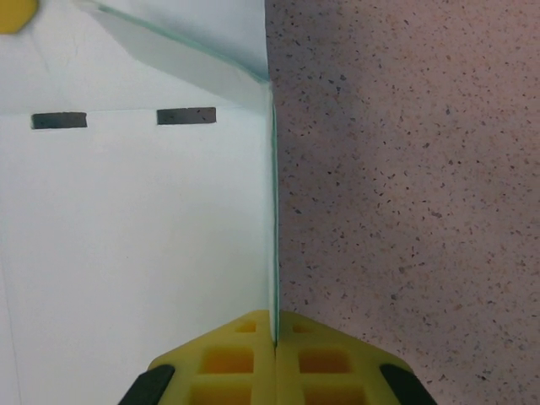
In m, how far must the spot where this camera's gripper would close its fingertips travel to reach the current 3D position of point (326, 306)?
0.107

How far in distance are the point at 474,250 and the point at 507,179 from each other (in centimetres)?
5.8

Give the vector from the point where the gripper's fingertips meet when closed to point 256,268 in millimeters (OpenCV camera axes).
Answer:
(-6, -13, 23)

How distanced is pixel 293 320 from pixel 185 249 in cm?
5.1

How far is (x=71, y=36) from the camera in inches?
3.88

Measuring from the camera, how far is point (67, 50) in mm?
100

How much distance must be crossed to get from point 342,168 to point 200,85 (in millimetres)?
123

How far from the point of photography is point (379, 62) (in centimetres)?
22.6

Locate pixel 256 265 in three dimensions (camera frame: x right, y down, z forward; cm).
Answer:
(-0.5, 2.1, 11.6)

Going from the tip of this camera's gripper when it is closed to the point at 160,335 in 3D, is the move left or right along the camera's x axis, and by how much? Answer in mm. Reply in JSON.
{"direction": "left", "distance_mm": 42}

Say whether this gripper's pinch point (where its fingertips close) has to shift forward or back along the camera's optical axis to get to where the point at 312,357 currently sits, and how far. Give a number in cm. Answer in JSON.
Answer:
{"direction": "back", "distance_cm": 2.0}

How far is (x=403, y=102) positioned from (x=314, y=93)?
6.3cm

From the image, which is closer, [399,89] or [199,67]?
[199,67]

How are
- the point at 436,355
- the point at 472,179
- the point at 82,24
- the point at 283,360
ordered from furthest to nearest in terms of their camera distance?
the point at 472,179, the point at 436,355, the point at 82,24, the point at 283,360

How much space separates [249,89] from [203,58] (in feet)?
0.054

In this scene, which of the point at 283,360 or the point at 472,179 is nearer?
the point at 283,360

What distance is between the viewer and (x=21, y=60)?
101mm

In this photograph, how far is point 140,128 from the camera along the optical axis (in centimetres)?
10.9

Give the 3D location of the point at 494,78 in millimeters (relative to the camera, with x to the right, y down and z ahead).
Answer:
(164, -93, 240)

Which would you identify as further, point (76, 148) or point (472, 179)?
point (472, 179)

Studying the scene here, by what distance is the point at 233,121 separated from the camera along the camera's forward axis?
111 millimetres

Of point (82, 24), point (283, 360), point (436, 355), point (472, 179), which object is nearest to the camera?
point (283, 360)

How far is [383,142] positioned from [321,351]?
0.174 meters

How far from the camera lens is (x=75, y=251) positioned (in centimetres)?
11.5

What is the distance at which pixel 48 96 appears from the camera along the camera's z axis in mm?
105

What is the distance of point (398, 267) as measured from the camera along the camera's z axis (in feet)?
0.668

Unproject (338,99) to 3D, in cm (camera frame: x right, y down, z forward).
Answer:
(4.4, -7.0, 21.6)
